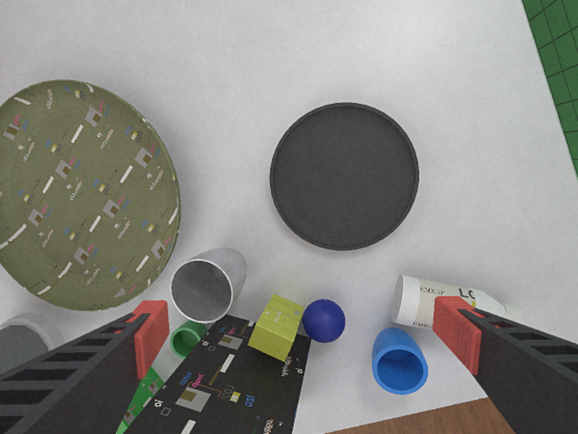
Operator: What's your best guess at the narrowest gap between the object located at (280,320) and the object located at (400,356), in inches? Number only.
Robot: 2.9
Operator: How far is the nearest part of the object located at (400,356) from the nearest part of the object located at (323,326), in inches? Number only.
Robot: 1.3
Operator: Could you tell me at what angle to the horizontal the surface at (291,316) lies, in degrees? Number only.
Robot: 90
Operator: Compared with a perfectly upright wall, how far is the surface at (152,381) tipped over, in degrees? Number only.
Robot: 0
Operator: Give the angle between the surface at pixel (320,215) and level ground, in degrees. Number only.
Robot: 0
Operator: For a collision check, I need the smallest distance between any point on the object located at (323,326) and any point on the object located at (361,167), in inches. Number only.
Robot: 2.0
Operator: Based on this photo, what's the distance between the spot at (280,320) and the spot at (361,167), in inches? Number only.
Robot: 6.5
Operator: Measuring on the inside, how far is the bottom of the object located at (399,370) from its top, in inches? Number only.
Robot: 1.8
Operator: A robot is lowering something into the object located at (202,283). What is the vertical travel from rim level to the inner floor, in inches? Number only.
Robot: 3.2
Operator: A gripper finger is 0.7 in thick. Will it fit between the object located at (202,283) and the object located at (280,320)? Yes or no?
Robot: yes
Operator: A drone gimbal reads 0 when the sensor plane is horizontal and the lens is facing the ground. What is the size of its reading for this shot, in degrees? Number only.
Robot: 12
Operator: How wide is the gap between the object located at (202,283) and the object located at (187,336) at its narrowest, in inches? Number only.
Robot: 2.0
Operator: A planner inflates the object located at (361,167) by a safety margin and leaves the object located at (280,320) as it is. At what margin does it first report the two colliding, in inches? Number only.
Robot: 2.7
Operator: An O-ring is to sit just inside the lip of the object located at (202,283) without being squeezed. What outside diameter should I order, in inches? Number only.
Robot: 2.2
